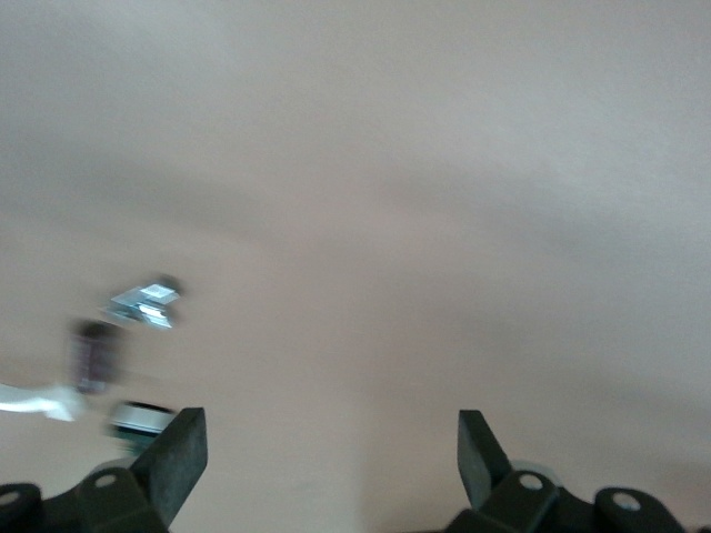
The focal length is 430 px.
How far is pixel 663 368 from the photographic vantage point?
433 mm

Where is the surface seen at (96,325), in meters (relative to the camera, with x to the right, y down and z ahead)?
(-0.235, 0.049, 0.382)

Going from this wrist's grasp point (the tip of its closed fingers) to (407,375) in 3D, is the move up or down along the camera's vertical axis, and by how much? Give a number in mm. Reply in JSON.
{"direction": "down", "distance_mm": 41}

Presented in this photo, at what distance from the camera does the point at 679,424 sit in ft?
1.513

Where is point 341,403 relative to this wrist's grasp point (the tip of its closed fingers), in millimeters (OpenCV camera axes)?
(-7, 70, 267)

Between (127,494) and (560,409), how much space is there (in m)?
0.444

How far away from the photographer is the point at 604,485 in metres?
0.489

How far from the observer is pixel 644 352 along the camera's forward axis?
1.394 ft

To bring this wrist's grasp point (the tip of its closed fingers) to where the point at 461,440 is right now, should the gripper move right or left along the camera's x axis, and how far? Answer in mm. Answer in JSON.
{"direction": "right", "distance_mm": 45}

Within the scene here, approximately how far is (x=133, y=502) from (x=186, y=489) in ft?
0.121

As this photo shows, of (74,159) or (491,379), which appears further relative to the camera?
(491,379)

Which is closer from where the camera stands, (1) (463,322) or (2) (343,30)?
(2) (343,30)

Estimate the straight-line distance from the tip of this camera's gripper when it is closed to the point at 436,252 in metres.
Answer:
0.240

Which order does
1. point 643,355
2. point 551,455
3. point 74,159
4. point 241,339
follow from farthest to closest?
point 551,455
point 643,355
point 241,339
point 74,159

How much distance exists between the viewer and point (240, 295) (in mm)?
385

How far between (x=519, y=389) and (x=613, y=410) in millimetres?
111

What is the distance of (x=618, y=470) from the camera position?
0.481 metres

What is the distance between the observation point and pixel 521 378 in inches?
16.92

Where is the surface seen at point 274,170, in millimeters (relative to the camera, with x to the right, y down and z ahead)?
(-68, -81, 347)

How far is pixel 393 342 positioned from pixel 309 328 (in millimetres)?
81

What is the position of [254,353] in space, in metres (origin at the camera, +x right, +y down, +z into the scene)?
(-0.098, 0.078, 0.406)

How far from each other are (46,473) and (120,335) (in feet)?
0.640

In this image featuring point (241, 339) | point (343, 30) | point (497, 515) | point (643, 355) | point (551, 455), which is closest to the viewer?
point (497, 515)

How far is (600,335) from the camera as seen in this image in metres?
0.416

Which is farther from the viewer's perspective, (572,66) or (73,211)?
(73,211)

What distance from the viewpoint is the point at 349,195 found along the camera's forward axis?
0.357m

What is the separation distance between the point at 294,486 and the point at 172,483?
1.267 feet
